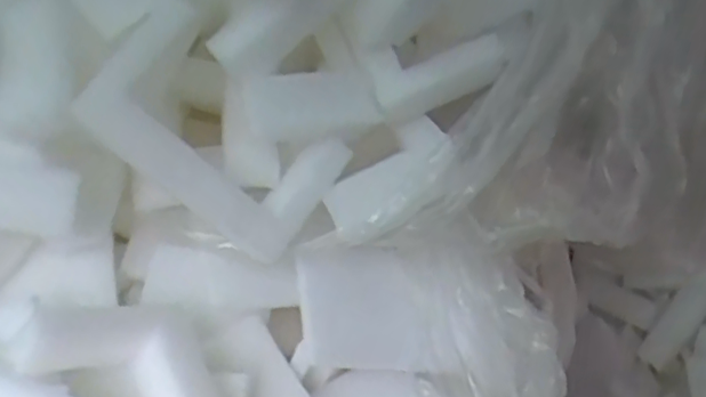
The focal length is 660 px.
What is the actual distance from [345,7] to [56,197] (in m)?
0.266

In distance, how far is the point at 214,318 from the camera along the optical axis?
0.510 metres

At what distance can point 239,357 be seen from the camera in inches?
19.67

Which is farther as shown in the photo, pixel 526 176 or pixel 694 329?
pixel 694 329

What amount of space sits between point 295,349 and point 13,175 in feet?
0.809

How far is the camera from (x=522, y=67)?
59.1 centimetres

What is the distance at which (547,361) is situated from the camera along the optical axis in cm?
51.5

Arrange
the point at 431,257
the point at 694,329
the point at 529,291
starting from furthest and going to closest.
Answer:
the point at 694,329, the point at 529,291, the point at 431,257

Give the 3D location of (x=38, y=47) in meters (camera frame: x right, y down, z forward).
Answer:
(-0.213, -0.102, 0.444)

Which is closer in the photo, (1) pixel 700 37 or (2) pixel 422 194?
(2) pixel 422 194

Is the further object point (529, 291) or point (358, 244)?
point (529, 291)

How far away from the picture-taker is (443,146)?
49.4 centimetres

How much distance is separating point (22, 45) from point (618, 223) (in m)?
0.457

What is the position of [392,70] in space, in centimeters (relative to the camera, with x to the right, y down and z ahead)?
(3.2, -10.3, 52.8)

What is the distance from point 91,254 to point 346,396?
229mm

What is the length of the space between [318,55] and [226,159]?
0.399 feet

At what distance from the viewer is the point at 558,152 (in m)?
0.536

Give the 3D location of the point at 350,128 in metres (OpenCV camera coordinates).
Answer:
(-0.002, -0.054, 0.506)

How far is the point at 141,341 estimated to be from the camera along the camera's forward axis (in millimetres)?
456

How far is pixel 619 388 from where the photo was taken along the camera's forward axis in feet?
3.807

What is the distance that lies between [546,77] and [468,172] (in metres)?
0.164

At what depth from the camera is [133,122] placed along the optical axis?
44.3cm

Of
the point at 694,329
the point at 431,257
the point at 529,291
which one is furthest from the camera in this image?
the point at 694,329
